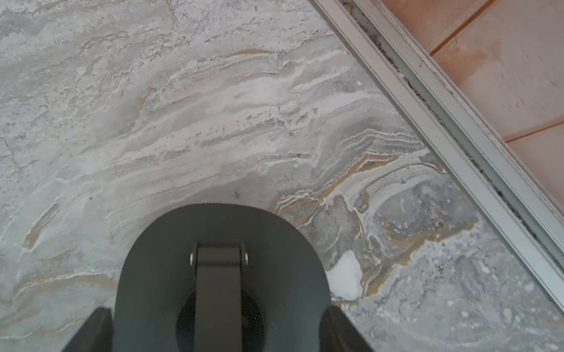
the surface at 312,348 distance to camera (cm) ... 14.5
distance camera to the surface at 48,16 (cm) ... 16.9
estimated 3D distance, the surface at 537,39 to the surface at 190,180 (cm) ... 18.5
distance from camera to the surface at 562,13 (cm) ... 17.8
